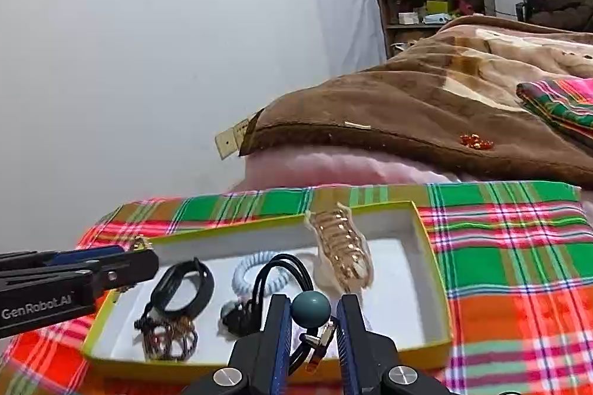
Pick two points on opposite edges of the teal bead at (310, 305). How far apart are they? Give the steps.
True size ~ 1.3 cm
Edge pixels: (310, 291), (310, 329)
Size in the image = 329 - 291 = 38 px
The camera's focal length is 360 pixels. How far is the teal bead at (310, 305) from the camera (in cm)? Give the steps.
Distance from the camera = focal length * true size / size in the image = 360 * 1.3 / 38 = 12.3 cm
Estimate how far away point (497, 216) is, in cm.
31.6
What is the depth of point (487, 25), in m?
1.360
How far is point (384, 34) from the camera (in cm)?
214.8
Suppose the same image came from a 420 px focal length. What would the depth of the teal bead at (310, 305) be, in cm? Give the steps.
Distance from the camera = focal length * true size / size in the image = 420 * 1.3 / 38 = 14.4 cm
